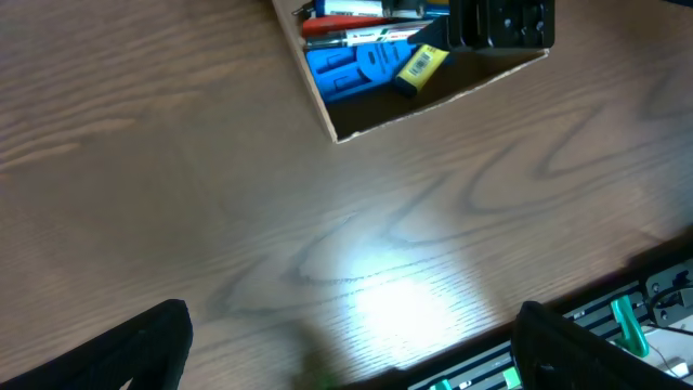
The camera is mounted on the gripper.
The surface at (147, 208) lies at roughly 14.4 inches from the camera.
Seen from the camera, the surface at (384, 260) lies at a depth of 15.7 inches.
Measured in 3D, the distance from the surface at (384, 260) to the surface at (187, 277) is 8.5 inches.
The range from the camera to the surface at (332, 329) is 15.9 inches.
